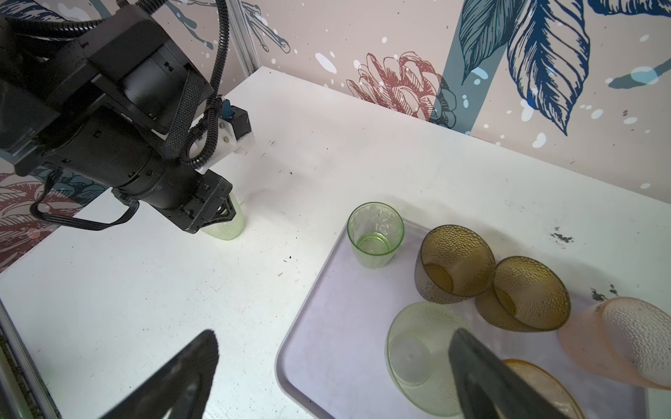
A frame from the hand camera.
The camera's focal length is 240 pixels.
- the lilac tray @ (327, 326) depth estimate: 323 millimetres
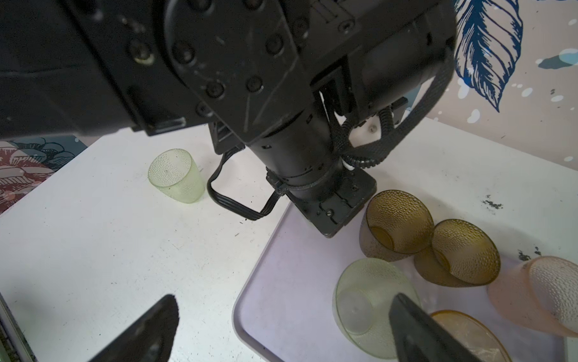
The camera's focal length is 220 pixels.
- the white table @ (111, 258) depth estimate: 361 millimetres
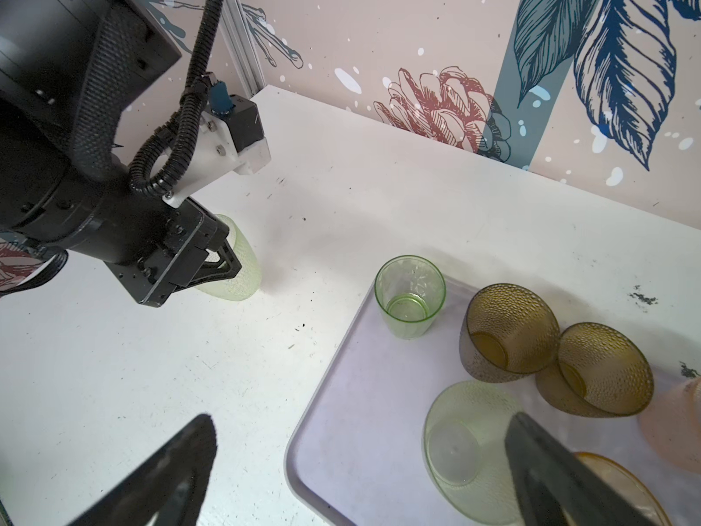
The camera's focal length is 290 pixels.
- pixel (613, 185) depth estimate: 422 millimetres
